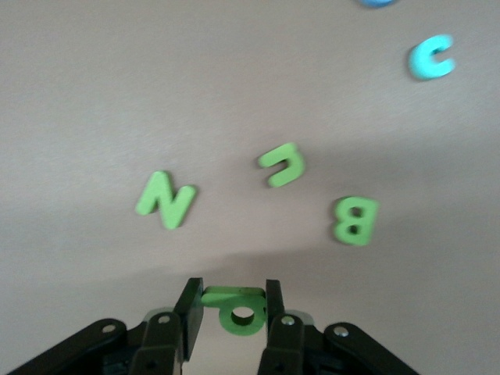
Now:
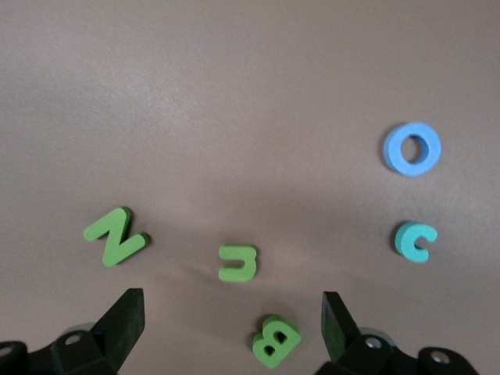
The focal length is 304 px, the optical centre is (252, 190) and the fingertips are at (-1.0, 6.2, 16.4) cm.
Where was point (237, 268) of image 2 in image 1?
[285, 168]
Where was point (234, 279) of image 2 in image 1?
[288, 179]
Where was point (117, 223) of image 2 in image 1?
[160, 185]
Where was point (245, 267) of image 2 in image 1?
[292, 162]
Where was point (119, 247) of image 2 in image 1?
[174, 205]
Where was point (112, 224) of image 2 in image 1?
[156, 189]
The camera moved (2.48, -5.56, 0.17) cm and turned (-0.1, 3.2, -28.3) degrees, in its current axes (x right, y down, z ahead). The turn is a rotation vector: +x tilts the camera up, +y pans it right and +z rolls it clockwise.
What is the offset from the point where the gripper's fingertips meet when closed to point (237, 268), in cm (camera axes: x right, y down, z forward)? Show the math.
Same point in image 1: (285, 168)
Lens distortion: small
With the camera's turn undone = (285, 168) rotated by (0.1, -3.2, 28.3) degrees = (275, 182)
Parallax in y = 182 - 268 = -86 px
Pixels from centre = 182 - 190 = -8 px
Depth = (focal length · move down - pixels from centre · move ahead) / parallax = (304 · (-5.56) - (-8) · 0.17) / (-86) = (-1690.24 - (-1.36)) / (-86) = -1688.88 / (-86) = 19.6 cm
Right of the camera = (x - centre x) · depth / focal length = (237 - 252) · 19.6 / 304 = -1.0 cm
Down from the camera = (y - centre y) · depth / focal length = (268 - 190) · 19.6 / 304 = 5.0 cm
From the fingertips = (right, down, depth) - fingertips = (-1.0, 5.0, 19.6) - (-1.0, 6.2, 16.4) = (0.0, -1.2, 3.2) cm
Between the fingers? no
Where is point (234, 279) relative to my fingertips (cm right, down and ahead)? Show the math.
Same point in image 1: (288, 179)
Lens distortion: small
With the camera's turn undone = (288, 179) rotated by (0.1, -3.2, 28.3) degrees = (273, 193)
Parallax in y = 193 - 279 = -86 px
Pixels from centre = 193 - 190 = 3 px
Depth = (focal length · move down - pixels from centre · move ahead) / parallax = (304 · (-5.56) - 3 · 0.17) / (-86) = (-1690.24 - 0.51) / (-86) = -1690.75 / (-86) = 19.7 cm
Right of the camera = (x - centre x) · depth / focal length = (234 - 252) · 19.7 / 304 = -1.2 cm
Down from the camera = (y - centre y) · depth / focal length = (279 - 190) · 19.7 / 304 = 5.8 cm
From the fingertips = (right, down, depth) - fingertips = (-1.2, 5.8, 19.7) - (-1.0, 6.2, 16.4) = (-0.2, -0.4, 3.3) cm
Between the fingers? no
